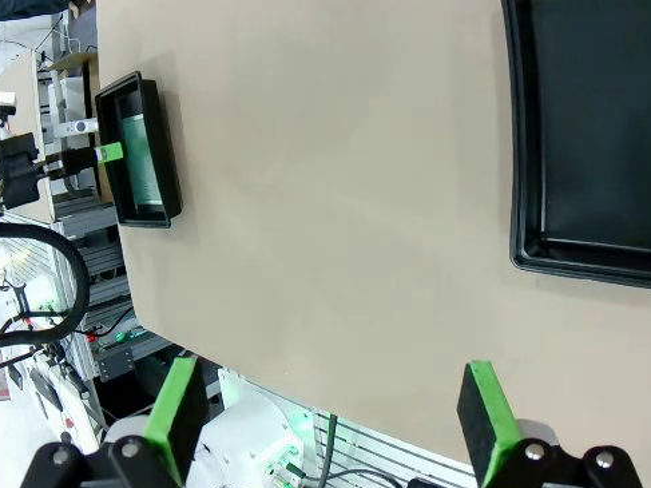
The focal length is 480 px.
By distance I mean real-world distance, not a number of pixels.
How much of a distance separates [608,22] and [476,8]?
9.2cm

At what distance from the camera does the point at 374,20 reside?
341 mm

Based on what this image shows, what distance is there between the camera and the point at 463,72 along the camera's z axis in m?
0.309

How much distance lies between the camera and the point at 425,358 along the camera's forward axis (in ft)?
1.287

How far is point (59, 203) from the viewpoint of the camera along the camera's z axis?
6.592ft

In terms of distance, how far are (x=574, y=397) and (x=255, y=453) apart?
54.3 centimetres

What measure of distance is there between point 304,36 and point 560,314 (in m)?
0.306

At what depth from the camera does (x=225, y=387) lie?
0.849m

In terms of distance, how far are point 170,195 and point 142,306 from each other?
0.264m

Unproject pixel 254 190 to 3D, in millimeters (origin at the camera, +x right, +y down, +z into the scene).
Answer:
(-72, -54, 479)

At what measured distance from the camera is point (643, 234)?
0.254m

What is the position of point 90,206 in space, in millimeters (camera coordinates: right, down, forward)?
(-1077, -168, 2003)

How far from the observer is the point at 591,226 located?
0.908 feet

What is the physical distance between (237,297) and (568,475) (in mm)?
484

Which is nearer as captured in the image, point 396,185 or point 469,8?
point 469,8

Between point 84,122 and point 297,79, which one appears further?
point 84,122

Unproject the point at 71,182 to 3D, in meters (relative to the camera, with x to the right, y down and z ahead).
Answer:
(-1.210, -0.289, 2.045)

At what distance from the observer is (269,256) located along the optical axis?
0.488m

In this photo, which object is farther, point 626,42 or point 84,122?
point 84,122

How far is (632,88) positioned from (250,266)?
1.320 feet

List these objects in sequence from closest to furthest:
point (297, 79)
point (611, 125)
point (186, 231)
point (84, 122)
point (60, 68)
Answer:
point (611, 125) < point (297, 79) < point (186, 231) < point (84, 122) < point (60, 68)

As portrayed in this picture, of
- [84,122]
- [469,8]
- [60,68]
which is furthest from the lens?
[60,68]

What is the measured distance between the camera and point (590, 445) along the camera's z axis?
307 millimetres
